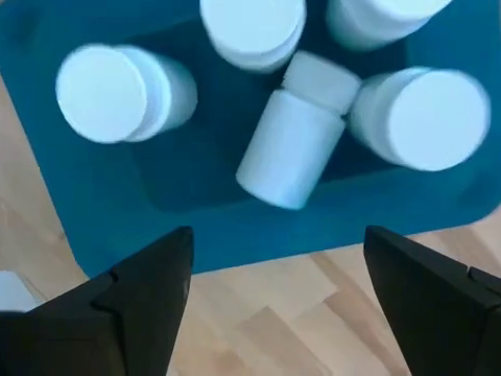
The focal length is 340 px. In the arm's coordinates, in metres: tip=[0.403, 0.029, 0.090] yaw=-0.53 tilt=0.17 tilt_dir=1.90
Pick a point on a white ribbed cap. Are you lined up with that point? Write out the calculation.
White ribbed cap: at (317, 81)
Going straight down, the gripper lands at: (292, 195)
Offset right in the image: about 0.010 m
Offset up in the image: about 0.052 m
Image right, in the arm's axes = (cos(yaw), sin(yaw)) = (cos(-0.53), sin(-0.53)) = (0.863, -0.506)
Image up, in the arm's axes = (-sin(yaw), cos(yaw)) = (0.506, 0.863)
Move = offset right * image right + offset up * image up = 0.010 * (0.863, -0.506) + 0.052 * (0.506, 0.863) = (0.035, 0.040) m
Target = tip + move = (0.403, 0.029) + (0.035, 0.040) = (0.438, 0.069) m
Length of the move = sqrt(0.035^2 + 0.040^2) = 0.053 m
Lined up (within 0.02 m)? 0.053 >= 0.02, so no
